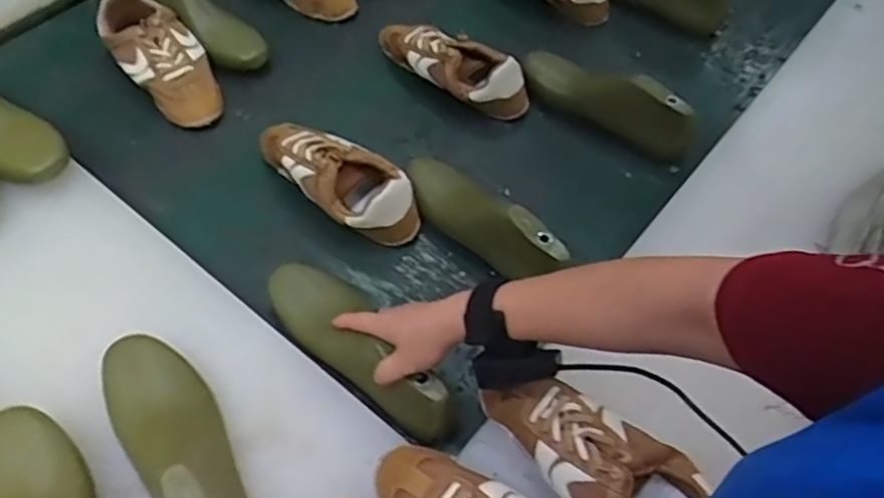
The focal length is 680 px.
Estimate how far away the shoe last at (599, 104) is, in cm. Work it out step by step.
Edge pixels: (525, 55), (694, 136)
Physical span across the line of sight: about 24.7 cm
Span in pixels = sqrt((694 - 525)^2 + (136 - 55)^2) = 187 px
Depth = focal length * physical span / span in pixels = 680 * 24.7 / 187 = 89.8 cm
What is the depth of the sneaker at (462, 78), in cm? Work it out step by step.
Edge pixels: (381, 29), (528, 109)
Physical span across the line of sight: about 22.4 cm
Span in pixels = sqrt((528 - 381)^2 + (109 - 29)^2) = 167 px
Depth = focal length * physical span / span in pixels = 680 * 22.4 / 167 = 91.2 cm
